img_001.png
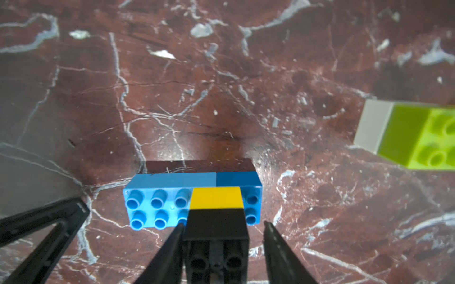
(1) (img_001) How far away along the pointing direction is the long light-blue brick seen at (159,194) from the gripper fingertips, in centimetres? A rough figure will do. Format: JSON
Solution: {"value_cm": 2}
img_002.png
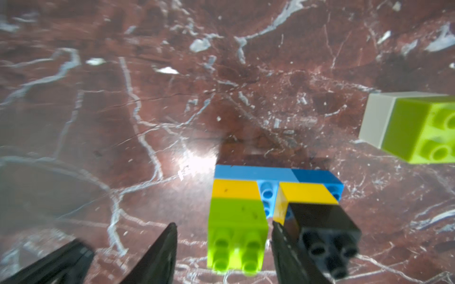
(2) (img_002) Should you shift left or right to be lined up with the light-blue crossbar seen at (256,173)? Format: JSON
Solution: {"value": "right"}
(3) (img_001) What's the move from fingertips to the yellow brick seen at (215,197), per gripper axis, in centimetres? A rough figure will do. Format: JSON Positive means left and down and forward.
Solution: {"left_cm": 1, "down_cm": -2, "forward_cm": 0}
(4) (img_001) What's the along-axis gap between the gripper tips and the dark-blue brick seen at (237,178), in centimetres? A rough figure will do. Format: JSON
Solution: {"value_cm": 3}
